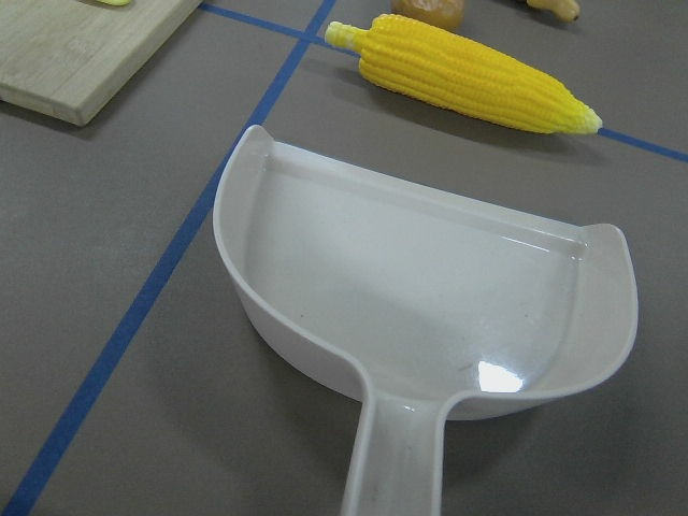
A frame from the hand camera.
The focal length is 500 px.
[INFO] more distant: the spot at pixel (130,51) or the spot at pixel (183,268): The spot at pixel (130,51).
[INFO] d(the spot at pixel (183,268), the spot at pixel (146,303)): 1.1 inches.
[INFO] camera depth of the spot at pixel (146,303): 10.4 inches.
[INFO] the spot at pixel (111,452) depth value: 8.8 inches.
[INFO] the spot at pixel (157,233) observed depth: 11.3 inches.
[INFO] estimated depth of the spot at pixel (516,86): 13.7 inches.
